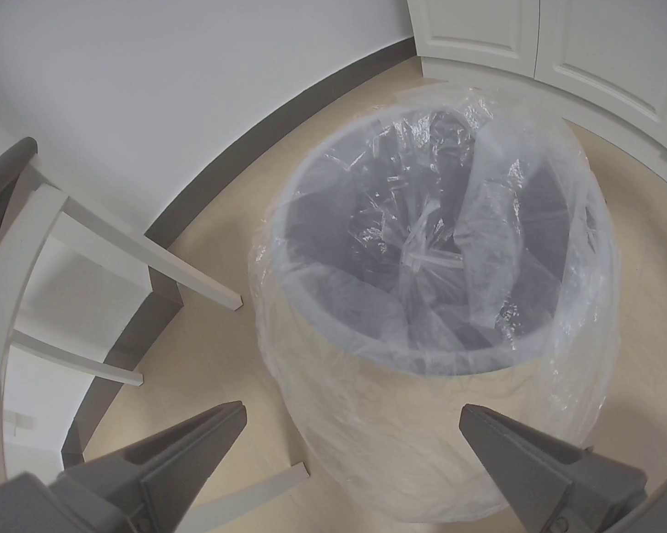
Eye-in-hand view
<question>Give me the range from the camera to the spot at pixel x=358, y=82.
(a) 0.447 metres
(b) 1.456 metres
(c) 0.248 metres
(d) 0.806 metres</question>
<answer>(d)</answer>
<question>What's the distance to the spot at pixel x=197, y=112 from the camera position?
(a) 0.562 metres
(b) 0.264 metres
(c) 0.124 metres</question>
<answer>(a)</answer>
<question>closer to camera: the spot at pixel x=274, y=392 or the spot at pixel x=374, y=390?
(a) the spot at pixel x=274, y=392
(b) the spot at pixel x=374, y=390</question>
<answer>(b)</answer>
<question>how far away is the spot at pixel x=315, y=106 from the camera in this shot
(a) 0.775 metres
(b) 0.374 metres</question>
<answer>(a)</answer>
